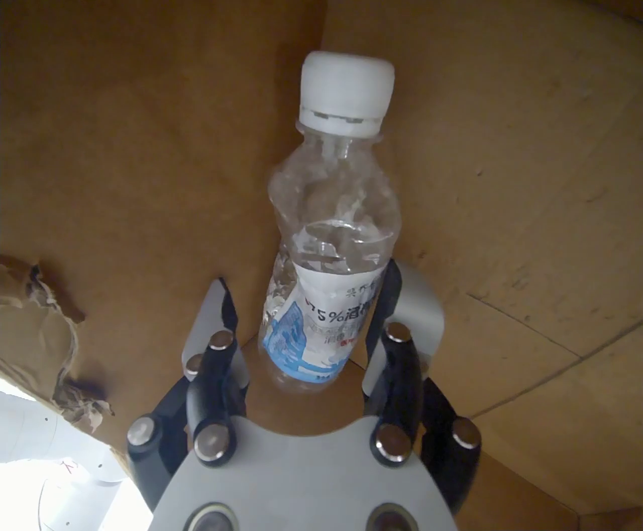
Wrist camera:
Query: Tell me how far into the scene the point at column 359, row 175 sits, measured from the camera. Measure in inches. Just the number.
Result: 3.2
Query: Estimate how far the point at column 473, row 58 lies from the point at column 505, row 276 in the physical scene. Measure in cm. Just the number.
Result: 8.9
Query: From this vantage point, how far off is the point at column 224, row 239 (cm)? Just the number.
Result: 11.7
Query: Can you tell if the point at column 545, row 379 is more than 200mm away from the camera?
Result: no
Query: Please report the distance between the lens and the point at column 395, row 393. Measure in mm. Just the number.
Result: 67
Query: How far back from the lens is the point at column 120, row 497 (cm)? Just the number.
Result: 37.6
